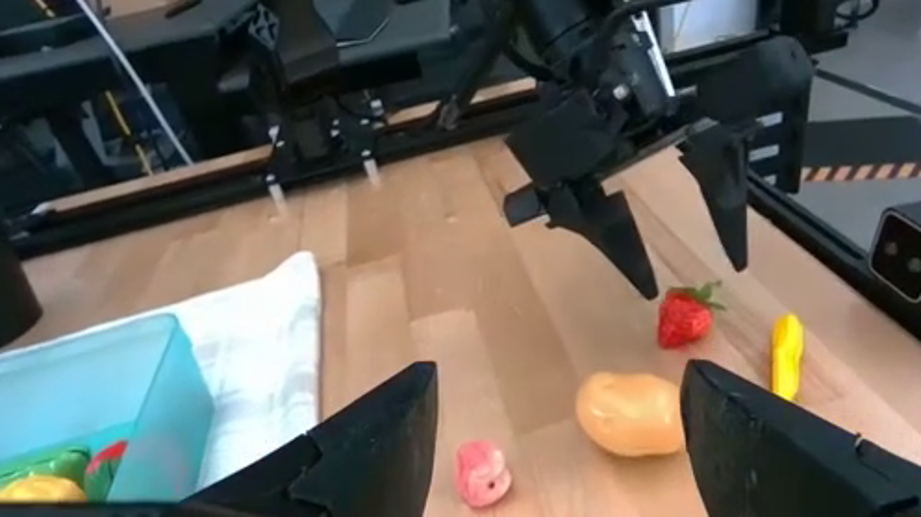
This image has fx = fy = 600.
| the small red strawberry forward offset from the jaw tips along the approach axis | 229 mm. |
| the small red strawberry side relative to gripper (left/right) | Right. |
